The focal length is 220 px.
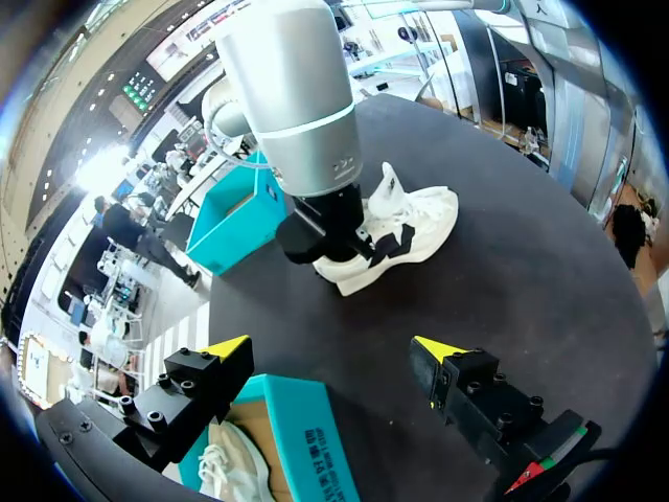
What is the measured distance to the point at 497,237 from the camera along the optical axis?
31.7 centimetres

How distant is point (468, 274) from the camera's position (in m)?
0.316

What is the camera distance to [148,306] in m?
3.012

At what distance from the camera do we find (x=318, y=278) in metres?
0.460

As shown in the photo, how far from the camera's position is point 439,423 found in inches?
8.61

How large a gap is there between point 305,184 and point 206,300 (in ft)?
7.563

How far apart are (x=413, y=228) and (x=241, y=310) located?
0.443 metres

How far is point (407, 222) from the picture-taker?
0.338 metres

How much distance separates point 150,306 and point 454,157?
4.603 m

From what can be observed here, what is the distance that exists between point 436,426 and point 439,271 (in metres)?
0.252

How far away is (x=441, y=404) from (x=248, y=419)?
44.8 centimetres

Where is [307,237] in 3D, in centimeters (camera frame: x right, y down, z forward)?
(-2.9, -2.2, 26.1)

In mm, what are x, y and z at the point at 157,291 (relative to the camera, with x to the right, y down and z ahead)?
(-3205, 642, 3077)

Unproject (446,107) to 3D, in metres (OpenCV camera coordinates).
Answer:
(1.152, -1.501, 1.634)

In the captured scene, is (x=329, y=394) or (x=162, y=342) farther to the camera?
(x=162, y=342)

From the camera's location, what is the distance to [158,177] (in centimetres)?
419.1

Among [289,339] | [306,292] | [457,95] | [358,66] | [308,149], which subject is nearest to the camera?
[308,149]

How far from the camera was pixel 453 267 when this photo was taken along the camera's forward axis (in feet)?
1.102

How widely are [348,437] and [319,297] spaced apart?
0.892 feet

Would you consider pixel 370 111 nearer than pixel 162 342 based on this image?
Yes

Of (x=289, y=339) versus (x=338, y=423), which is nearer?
(x=338, y=423)

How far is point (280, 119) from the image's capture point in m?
0.142

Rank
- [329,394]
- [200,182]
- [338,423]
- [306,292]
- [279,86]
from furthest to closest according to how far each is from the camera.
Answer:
[200,182] > [306,292] > [329,394] > [338,423] > [279,86]
